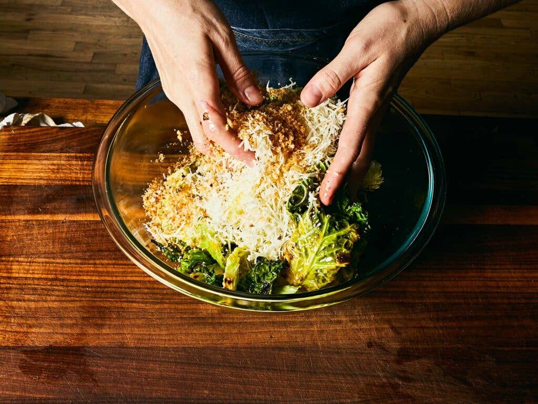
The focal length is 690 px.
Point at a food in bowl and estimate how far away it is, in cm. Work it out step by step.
Location: (264, 202)
Edges: (158, 249), (375, 161)
Size in pixels = √((375 - 158)² + (249 - 161)²) = 234 px
Actual size ≈ 19.1 cm
Depth = focal length · actual size / size in pixels = 690 · 19.1 / 234 = 56.3 cm
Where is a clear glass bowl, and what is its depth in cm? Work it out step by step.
Location: (385, 205)
Edges: (94, 173), (442, 203)
Size in pixels = √((442 - 94)² + (203 - 173)²) = 349 px
Actual size ≈ 30.1 cm
Depth = focal length · actual size / size in pixels = 690 · 30.1 / 349 = 59.5 cm
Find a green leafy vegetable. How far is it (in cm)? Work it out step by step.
Location: (319, 249)
Edges: (297, 285), (336, 219)
Size in pixels = √((336 - 297)² + (285 - 219)²) = 77 px
Actual size ≈ 6.2 cm
Depth = focal length · actual size / size in pixels = 690 · 6.2 / 77 = 55.6 cm
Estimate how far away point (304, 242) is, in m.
0.554
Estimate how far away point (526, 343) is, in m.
0.578
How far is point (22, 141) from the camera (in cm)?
65.9
